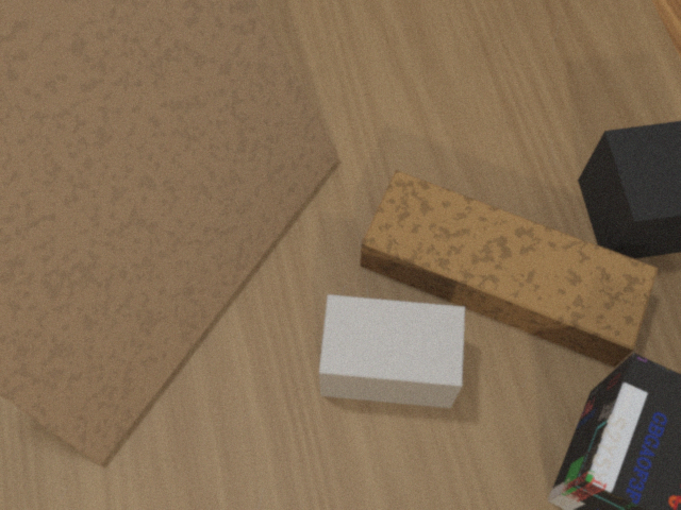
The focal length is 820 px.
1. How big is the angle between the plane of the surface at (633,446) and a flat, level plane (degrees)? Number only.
0
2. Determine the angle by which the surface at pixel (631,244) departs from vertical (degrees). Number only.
0
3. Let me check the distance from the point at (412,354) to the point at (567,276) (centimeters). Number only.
6
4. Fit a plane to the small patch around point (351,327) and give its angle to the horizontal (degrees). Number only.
0
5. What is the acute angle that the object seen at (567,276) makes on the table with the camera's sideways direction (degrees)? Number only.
23
